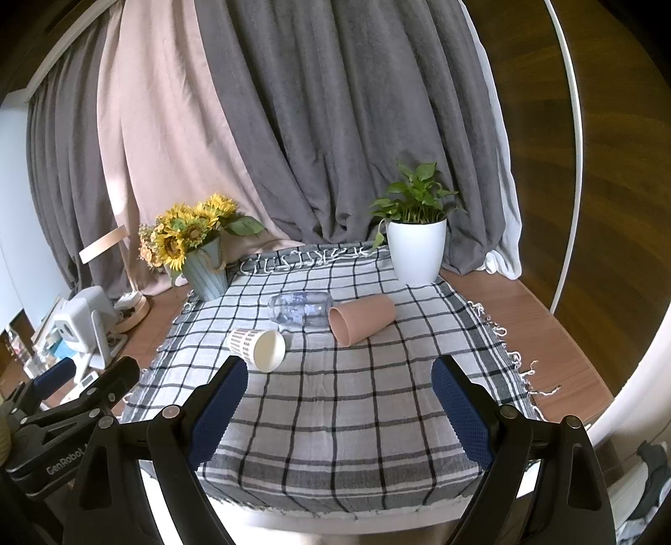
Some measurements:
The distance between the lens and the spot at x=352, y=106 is 54.9 centimetres.
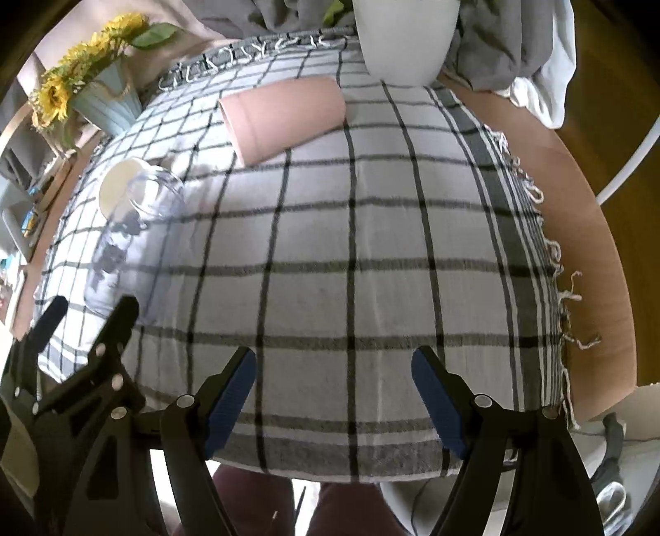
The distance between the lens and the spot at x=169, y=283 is 18.2 centimetres.
